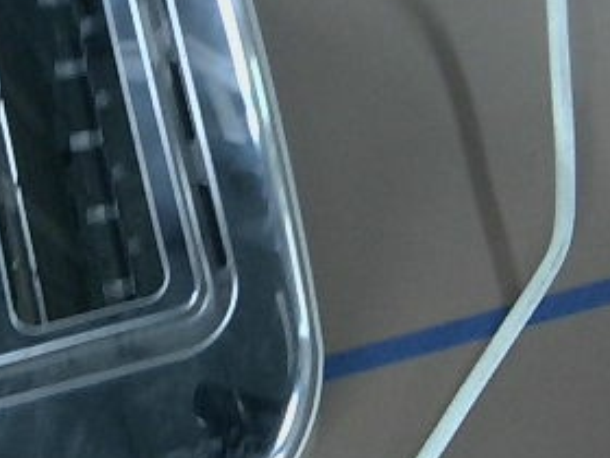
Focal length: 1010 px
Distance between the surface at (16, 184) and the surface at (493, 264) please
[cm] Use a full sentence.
The actual distance between the surface at (16, 184) and the surface at (493, 264) is close to 22.2 centimeters.
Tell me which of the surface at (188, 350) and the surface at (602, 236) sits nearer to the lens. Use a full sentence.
Depth-wise, of the surface at (188, 350) and the surface at (602, 236), the nearer is the surface at (188, 350).
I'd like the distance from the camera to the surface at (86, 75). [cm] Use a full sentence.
The surface at (86, 75) has a depth from the camera of 34.4 centimeters.
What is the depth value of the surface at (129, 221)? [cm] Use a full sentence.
The surface at (129, 221) appears at a camera distance of 33.6 centimeters.
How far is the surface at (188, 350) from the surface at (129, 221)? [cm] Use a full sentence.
The Euclidean distance from the surface at (188, 350) to the surface at (129, 221) measures 11.5 centimeters.
